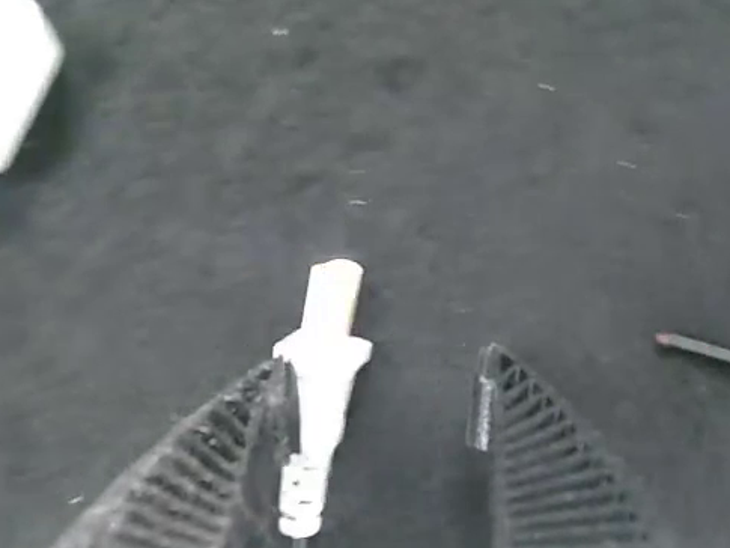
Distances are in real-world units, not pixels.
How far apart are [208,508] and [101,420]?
0.160 ft

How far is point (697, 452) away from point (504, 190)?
7.1cm

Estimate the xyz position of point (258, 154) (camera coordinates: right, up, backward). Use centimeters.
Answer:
(-2.1, 2.3, -13.5)

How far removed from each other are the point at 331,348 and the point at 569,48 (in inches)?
3.24

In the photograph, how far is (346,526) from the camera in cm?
13.4

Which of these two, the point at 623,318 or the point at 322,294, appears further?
the point at 623,318

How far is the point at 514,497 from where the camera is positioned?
9.1cm

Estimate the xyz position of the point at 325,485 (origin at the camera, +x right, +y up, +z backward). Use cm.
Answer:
(-0.8, -4.1, -13.3)

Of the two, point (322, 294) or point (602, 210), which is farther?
point (602, 210)

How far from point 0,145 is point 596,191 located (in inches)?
4.51

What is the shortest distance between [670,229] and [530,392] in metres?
0.060

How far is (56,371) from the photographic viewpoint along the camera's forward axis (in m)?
0.127

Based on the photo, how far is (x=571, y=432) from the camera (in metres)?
0.103

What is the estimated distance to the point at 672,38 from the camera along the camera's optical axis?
0.151 m

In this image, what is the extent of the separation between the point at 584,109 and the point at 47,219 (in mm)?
110

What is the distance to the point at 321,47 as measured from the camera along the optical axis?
0.137 metres

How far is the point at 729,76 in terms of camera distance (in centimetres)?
15.3

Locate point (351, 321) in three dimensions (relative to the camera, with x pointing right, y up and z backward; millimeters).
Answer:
(-3, -9, -131)

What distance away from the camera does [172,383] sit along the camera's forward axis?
13.0 cm

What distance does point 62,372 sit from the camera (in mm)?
127
